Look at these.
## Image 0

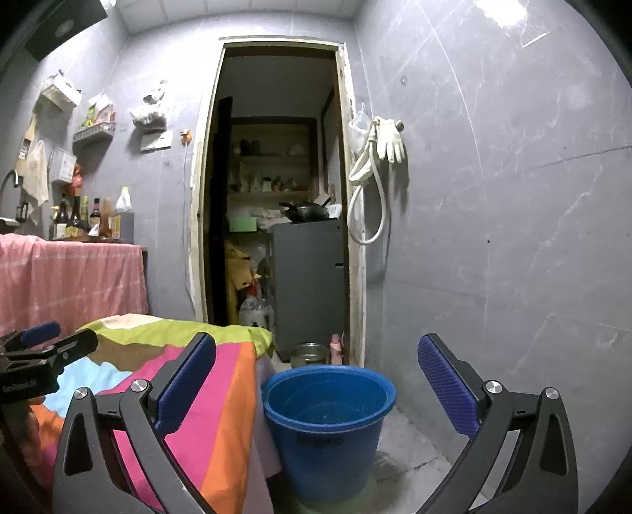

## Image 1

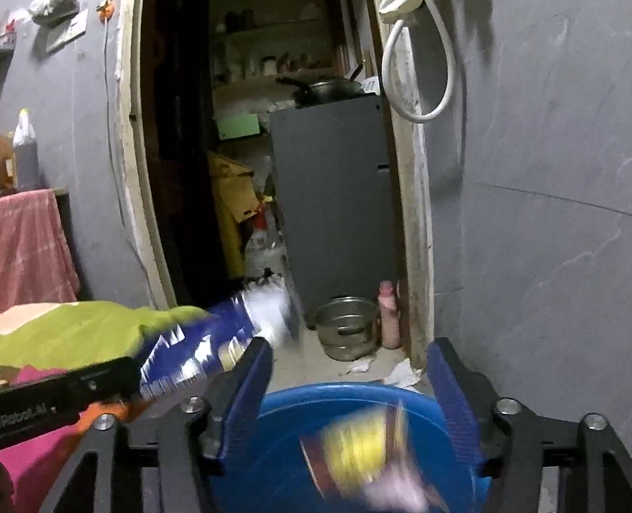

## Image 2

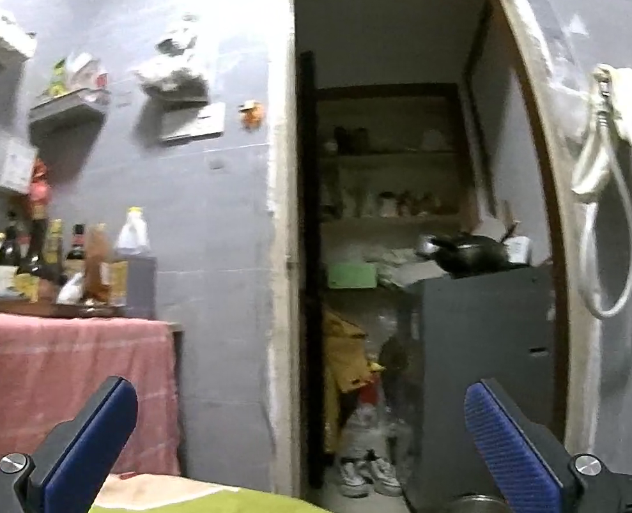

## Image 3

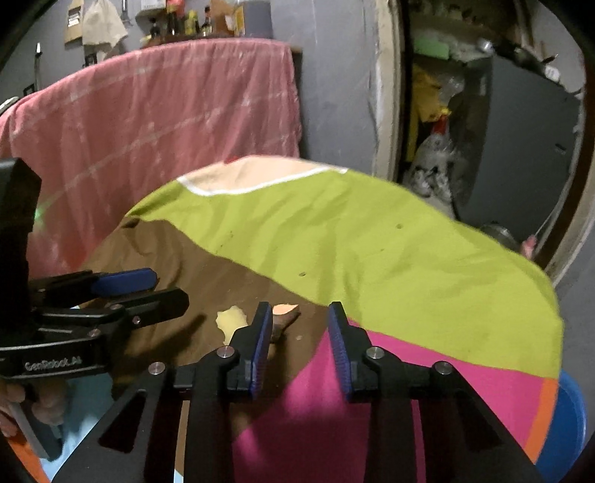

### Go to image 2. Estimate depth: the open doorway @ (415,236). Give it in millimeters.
2120

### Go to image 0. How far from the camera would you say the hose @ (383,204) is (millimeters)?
949

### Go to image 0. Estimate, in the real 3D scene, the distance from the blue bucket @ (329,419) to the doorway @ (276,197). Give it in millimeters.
2055

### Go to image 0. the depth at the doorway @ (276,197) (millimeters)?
2265

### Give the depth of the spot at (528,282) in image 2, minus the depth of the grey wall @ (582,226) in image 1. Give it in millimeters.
794

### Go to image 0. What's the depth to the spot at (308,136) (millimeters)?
2278

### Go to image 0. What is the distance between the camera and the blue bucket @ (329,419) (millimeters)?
537

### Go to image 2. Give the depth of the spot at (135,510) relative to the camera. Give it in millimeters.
364

